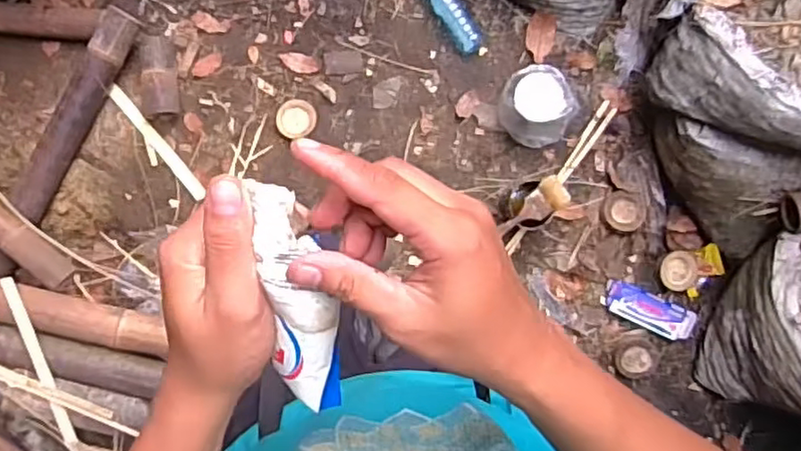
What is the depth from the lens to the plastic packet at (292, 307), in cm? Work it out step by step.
Edge pixels: (281, 185), (318, 411)
Real size across the line of sight ≈ 12.1 cm
Apparent size = √((318 - 281)² + (411 - 185)²) = 229 px
Focal length ≈ 660 px
Distance from the camera = focal length · real size / apparent size = 660 · 12.1 / 229 = 34.9 cm
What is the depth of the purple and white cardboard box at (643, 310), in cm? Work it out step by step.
Edge pixels: (605, 290), (693, 331)
Real size across the line of sight ≈ 21.8 cm
Apparent size = √((693 - 605)² + (331 - 290)²) = 97 px
Distance from the camera = focal length · real size / apparent size = 660 · 21.8 / 97 = 148.3 cm
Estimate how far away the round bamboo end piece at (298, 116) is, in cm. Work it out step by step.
Edge pixels: (275, 119), (317, 119)
Real size across the line of sight ≈ 9.3 cm
Apparent size = 317 - 275 = 42 px
Distance from the camera = focal length · real size / apparent size = 660 · 9.3 / 42 = 146.1 cm
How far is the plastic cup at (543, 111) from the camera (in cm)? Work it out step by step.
Edge pixels: (537, 64), (537, 148)
Real size across the line of sight ≈ 18.2 cm
Apparent size = 148 - 64 = 84 px
Distance from the camera = focal length · real size / apparent size = 660 · 18.2 / 84 = 143.0 cm
